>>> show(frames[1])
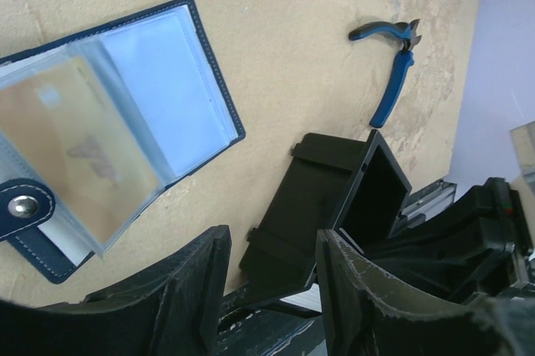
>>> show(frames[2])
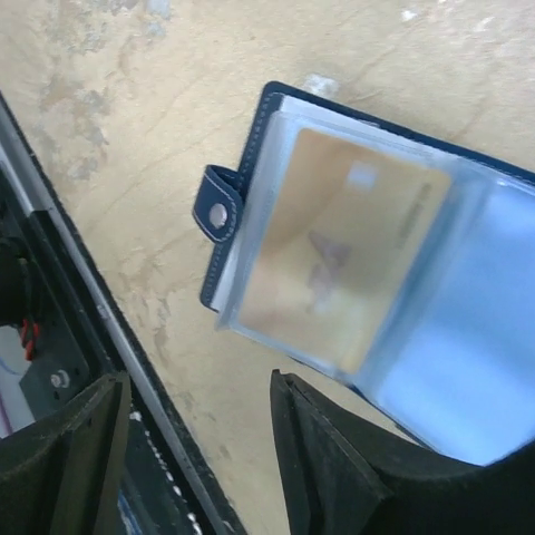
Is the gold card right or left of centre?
right
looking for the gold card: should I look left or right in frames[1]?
left
